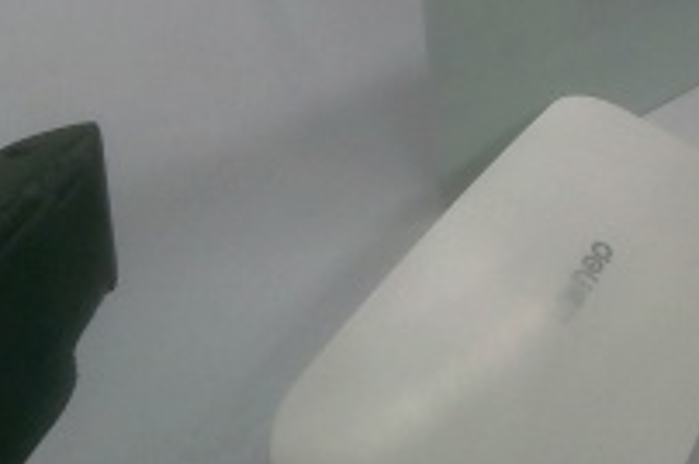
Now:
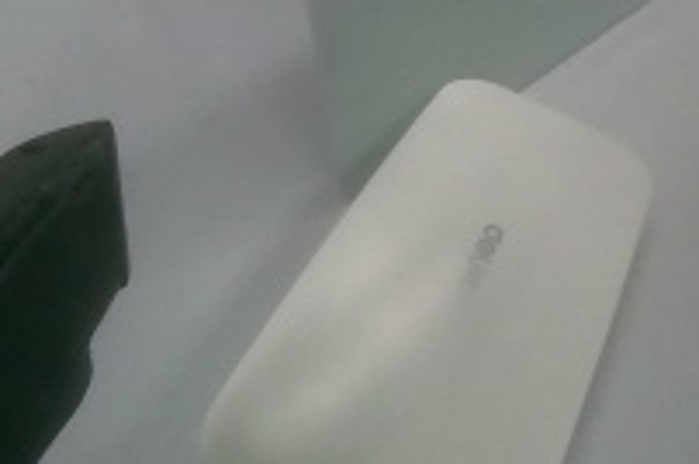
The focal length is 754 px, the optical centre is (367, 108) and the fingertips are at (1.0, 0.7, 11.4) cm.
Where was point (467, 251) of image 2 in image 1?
[572, 267]
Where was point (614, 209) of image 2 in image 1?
out of view
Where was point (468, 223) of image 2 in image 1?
[575, 239]
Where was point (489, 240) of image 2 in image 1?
[597, 258]
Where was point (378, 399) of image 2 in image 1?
[462, 413]
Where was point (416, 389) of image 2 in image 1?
[505, 407]
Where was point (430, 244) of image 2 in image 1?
[530, 258]
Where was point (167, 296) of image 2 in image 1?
[252, 287]
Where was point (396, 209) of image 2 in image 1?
[496, 217]
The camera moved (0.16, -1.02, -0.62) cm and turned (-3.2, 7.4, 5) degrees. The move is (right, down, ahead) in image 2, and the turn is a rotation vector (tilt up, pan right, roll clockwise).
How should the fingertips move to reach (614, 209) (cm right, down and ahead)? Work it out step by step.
In image 1: out of view, so can't triangulate
Estimated depth ≈ 18.7 cm
Right of the camera = (x - centre x) * depth / focal length = (614 - 367) * 18.7 / 754 = 6.1 cm
Down from the camera = (y - centre y) * depth / focal length = (209 - 108) * 18.7 / 754 = 2.5 cm
Offset = (right, down, depth) - fingertips = (6.1, 2.5, 18.7) - (1.0, 0.7, 11.4) = (5.1, 1.8, 7.3) cm
If I closed now, would that point be between the fingertips? no
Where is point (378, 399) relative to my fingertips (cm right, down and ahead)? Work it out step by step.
In image 1: (462, 413)
Lens distortion: small
Without the rotation = (462, 413) rotated by (3.2, -7.4, -5) degrees = (387, 357)
Parallax in y = 357 - 399 = -42 px
Pixels from centre = 357 - 108 = 249 px
Depth = (focal length * move down - pixels from centre * move ahead) / parallax = (754 * (-1.02) - 249 * (-0.62)) / (-42) = (-769.08 - (-154.38)) / (-42) = -614.7 / (-42) = 14.6 cm
Right of the camera = (x - centre x) * depth / focal length = (378 - 367) * 14.6 / 754 = 0.2 cm
Down from the camera = (y - centre y) * depth / focal length = (399 - 108) * 14.6 / 754 = 5.6 cm
Offset = (right, down, depth) - fingertips = (0.2, 5.6, 14.6) - (1.0, 0.7, 11.4) = (-0.8, 4.9, 3.2) cm
If I closed now, would that point be between the fingertips? no
